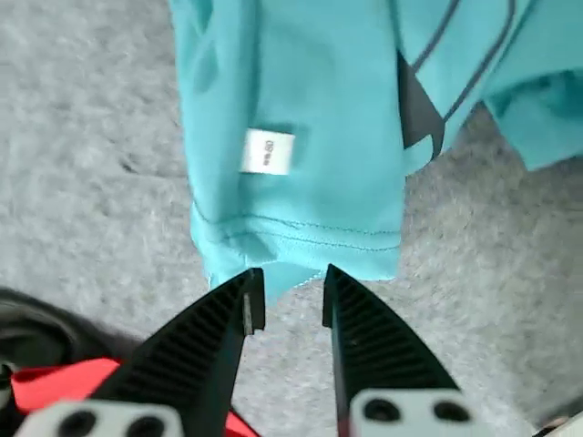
### Which is farther from the spot the photo was taken from, point (x=240, y=98) or point (x=363, y=334)?
point (x=240, y=98)

### Which is farther from the spot the photo was taken from, point (x=489, y=158) or point (x=150, y=388)?
point (x=489, y=158)

### Which is farther from the spot the photo was taken from, point (x=243, y=45) or point (x=37, y=191)?
point (x=37, y=191)

